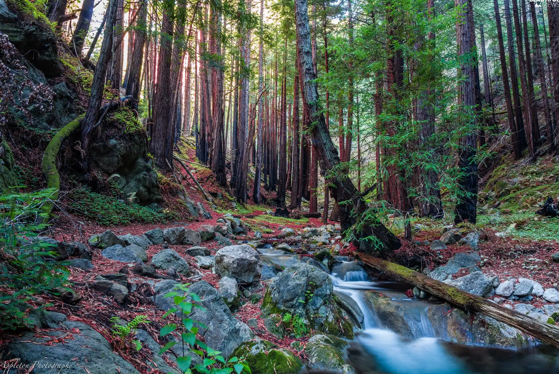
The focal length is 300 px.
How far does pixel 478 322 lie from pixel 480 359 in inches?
23.8

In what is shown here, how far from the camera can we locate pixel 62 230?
5.56 m

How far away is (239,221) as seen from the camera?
1134cm

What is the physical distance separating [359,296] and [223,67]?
25.9 feet

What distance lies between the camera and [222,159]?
667 inches

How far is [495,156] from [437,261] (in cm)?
1360

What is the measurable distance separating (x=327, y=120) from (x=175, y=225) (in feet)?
27.3

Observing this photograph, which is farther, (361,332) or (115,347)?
(361,332)

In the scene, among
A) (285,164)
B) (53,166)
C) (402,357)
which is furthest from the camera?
(285,164)

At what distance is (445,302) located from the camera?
5279mm

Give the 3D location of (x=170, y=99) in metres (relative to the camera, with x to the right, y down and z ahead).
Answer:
(-4.08, -3.26, 11.14)

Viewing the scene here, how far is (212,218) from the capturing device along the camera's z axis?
11.1m

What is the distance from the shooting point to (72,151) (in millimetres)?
7598

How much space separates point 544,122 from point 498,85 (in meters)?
11.5

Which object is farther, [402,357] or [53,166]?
[53,166]

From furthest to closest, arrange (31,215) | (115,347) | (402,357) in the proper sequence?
1. (402,357)
2. (31,215)
3. (115,347)

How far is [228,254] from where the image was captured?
5426mm

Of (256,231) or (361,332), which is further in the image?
(256,231)

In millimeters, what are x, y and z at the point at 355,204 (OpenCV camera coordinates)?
(1872, 420, 7280)

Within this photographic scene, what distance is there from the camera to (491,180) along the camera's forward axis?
14984 millimetres

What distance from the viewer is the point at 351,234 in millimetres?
7112

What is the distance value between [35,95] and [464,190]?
853cm

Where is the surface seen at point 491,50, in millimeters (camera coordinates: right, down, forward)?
(23999, -15425, 33732)
